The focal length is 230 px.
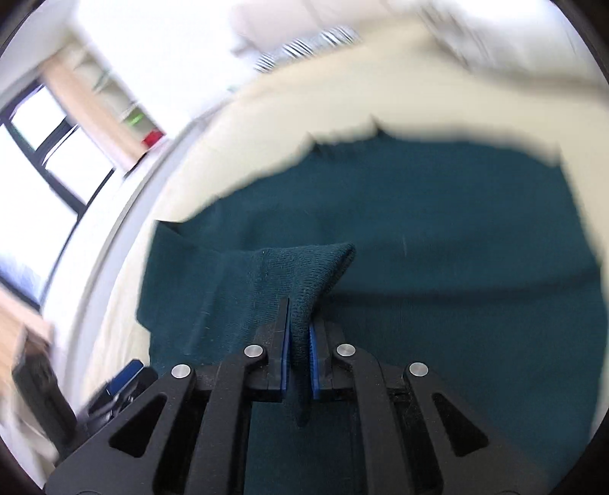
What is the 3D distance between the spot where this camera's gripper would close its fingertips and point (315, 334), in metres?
0.042

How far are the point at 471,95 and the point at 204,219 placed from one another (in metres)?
0.475

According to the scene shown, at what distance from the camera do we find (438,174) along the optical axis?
20.5 centimetres

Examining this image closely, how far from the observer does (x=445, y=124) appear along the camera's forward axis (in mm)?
233

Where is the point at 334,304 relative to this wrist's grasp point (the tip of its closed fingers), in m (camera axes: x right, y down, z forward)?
(0.028, 0.010, 0.051)

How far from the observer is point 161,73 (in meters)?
1.477

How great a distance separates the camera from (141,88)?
1518 millimetres

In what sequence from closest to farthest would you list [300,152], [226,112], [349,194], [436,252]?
[436,252] → [349,194] → [300,152] → [226,112]

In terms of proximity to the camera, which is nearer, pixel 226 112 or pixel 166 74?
pixel 226 112

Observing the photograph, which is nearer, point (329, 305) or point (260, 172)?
point (329, 305)

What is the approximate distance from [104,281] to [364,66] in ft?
4.833

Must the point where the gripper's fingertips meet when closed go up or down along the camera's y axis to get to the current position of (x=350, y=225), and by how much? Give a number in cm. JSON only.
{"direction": "up", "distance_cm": 5.4}

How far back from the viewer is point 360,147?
0.276 m

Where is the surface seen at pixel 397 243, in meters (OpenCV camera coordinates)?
(0.082, -0.001, 0.182)

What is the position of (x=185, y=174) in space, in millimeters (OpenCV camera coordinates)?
(-283, -177, 526)

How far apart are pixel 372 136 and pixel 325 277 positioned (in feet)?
0.790

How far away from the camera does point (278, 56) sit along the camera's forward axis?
115.3 centimetres

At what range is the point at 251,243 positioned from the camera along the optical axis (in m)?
0.253

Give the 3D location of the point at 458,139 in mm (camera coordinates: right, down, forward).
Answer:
(195, -128, 215)

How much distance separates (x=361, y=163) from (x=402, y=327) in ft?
0.624

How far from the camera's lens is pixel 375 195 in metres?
0.218

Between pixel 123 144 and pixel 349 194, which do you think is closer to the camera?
pixel 349 194

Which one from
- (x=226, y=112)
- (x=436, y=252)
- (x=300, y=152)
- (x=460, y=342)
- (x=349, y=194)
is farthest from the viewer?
(x=226, y=112)

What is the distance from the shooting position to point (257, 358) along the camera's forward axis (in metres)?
0.070

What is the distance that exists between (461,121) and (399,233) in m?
0.207

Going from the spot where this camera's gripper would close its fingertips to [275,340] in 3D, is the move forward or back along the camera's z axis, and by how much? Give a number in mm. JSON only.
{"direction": "back", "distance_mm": 48}

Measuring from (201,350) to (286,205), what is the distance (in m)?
0.176
